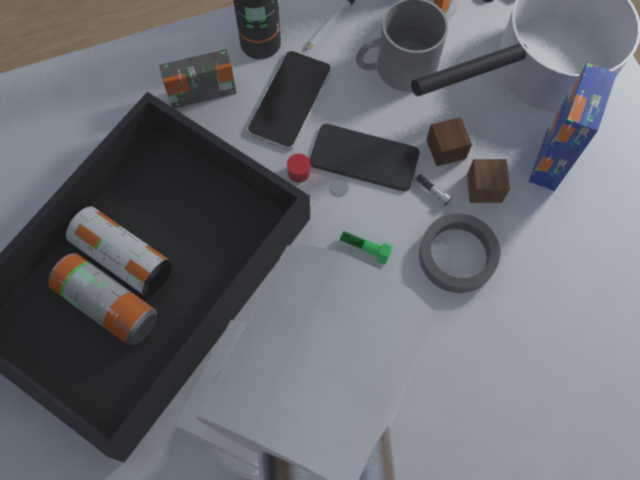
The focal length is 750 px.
Estimate the distance from the camera to the can near (102, 299). -> It's about 894 millimeters away.
Estimate the distance from the camera to the pencil near (329, 23). -> It's about 1094 millimeters away.
Estimate the distance from the camera to the cube near (448, 141). -> It's about 987 millimeters away.
Estimate the distance from the camera to the block near (488, 181). -> It's about 966 millimeters away.
Estimate the distance from the camera to pixel (429, 9). -> It's about 1015 millimeters away.
Estimate the distance from the camera to pixel (591, 396). -> It's about 912 millimeters away.
